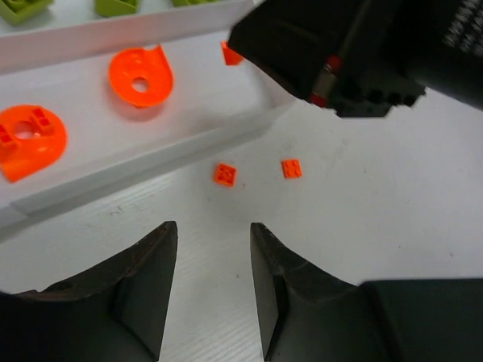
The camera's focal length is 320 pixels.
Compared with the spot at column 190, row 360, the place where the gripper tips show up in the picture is higher.
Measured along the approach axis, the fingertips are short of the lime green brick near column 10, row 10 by 6 inches.
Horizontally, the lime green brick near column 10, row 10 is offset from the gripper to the left.
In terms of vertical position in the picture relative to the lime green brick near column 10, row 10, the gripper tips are further down.
